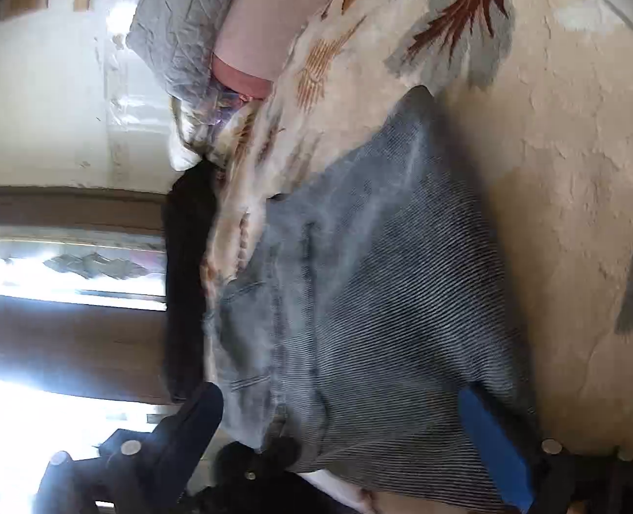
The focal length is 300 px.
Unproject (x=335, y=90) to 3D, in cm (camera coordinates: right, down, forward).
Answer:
(1.5, -16.4, 26.1)

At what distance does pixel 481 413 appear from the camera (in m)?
0.077

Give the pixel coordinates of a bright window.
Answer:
(65, 271)

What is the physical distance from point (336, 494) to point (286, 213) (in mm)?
240

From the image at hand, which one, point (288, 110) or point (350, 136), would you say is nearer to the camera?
point (350, 136)

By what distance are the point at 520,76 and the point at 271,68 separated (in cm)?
63.5

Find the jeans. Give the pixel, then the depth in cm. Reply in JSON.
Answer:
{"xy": [383, 295], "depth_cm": 13.1}

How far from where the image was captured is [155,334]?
113.4cm

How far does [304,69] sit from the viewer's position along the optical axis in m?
0.381

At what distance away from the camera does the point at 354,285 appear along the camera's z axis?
0.149m

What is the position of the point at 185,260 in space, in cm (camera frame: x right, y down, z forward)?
(-35.3, 0.2, 76.0)

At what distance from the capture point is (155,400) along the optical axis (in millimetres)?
1048

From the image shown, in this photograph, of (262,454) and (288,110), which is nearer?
(262,454)

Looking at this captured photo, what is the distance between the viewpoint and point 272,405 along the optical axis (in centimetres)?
23.1

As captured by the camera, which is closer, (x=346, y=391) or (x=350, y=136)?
(x=346, y=391)

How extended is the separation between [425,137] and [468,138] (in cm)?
2.1

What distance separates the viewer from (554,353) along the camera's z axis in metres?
0.070

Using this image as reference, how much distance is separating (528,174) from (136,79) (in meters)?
1.213

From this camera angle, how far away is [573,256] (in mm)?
70
